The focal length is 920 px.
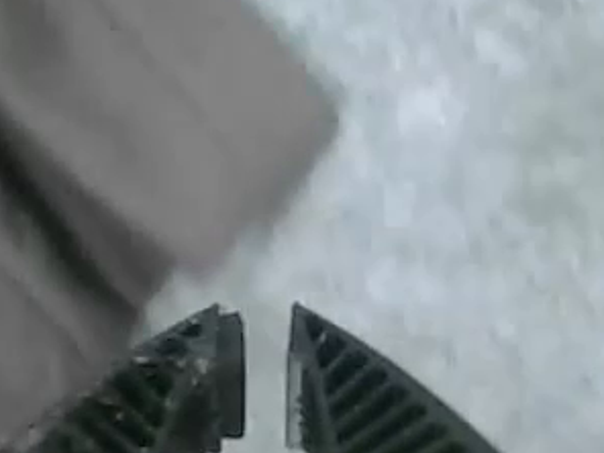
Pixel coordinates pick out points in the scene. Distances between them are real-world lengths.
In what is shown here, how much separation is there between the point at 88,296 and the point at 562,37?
0.107 meters

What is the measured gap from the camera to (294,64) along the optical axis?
0.170 meters

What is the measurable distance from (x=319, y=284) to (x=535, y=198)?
4.5 cm

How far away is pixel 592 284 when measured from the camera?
0.181m

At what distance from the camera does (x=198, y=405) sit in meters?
0.120

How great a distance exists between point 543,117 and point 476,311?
4.1cm

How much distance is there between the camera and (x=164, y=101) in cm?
17.6

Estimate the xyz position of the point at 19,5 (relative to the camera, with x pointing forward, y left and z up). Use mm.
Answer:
(176, 53, 42)

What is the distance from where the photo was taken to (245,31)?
170 millimetres

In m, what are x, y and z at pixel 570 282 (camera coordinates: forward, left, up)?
(0.181, -0.053, -0.011)

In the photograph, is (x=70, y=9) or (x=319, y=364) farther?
(x=70, y=9)

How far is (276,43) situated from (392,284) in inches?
2.06

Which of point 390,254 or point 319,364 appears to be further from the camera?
point 390,254

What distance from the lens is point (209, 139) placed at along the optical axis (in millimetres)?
176

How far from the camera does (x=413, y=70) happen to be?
0.168 meters

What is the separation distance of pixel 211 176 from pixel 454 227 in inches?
1.89

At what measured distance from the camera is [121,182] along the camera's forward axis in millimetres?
181

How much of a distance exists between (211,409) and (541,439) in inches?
3.75

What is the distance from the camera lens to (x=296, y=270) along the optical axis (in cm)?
18.3

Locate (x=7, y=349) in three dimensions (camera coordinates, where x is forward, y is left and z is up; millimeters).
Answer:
(197, 62, -26)
